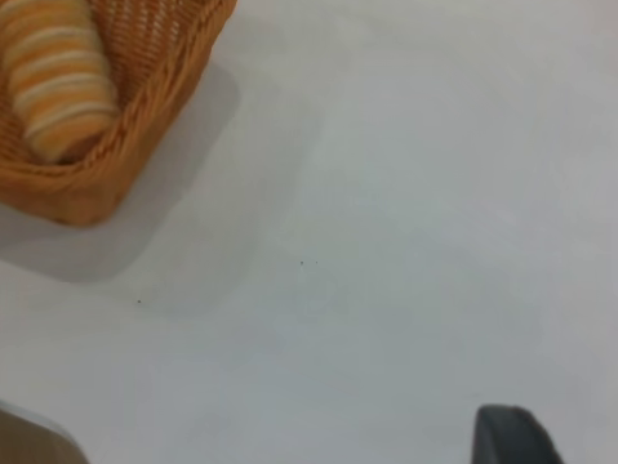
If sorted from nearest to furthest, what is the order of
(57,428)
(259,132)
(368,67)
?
(57,428)
(259,132)
(368,67)

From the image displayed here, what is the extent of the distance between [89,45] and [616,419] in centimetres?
38.4

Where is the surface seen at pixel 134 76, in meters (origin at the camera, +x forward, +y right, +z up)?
(0.542, -0.120, 0.107)

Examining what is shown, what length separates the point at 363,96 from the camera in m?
0.57

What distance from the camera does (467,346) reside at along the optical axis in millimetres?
470

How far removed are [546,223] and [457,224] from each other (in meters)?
0.06

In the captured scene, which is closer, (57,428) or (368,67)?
(57,428)

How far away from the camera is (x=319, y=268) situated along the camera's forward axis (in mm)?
488

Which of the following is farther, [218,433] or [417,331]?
[417,331]

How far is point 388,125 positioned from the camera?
1.835ft

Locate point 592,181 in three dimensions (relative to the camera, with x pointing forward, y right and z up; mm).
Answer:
(550, 192, 34)

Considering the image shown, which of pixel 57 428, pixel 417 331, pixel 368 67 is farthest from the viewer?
pixel 368 67

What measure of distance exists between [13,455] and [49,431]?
2.858 feet

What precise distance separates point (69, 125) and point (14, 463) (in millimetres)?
892

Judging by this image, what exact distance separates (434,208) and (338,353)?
0.13 metres

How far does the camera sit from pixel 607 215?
53.4 centimetres

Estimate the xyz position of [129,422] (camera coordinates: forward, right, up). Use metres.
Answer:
(0.422, -0.098, -0.104)

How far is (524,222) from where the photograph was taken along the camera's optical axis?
1.721ft

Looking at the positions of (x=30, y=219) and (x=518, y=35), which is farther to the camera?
(x=518, y=35)

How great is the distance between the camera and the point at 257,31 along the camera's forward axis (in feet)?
1.96

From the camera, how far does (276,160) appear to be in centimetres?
53.2

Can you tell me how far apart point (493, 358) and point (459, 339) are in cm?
2.2

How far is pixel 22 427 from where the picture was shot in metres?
0.42
